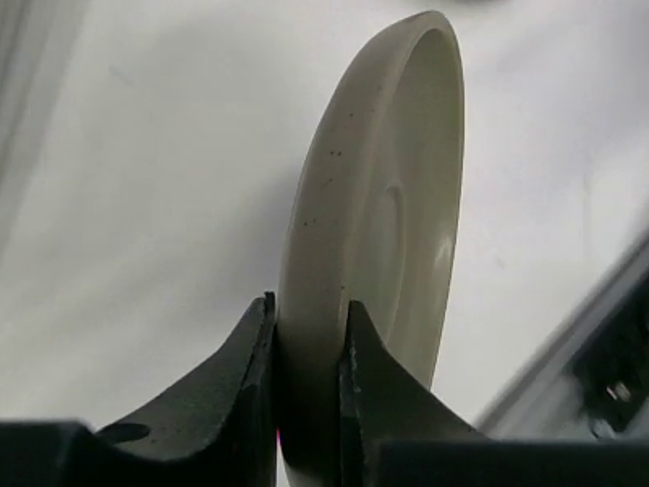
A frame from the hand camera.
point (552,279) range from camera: 45.2 centimetres.
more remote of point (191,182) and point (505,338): Point (505,338).
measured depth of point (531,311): 43.9 centimetres.
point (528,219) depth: 44.5 centimetres.
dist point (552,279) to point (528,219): 4.8 centimetres.
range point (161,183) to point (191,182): 1.6 centimetres.
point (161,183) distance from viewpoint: 31.8 centimetres.
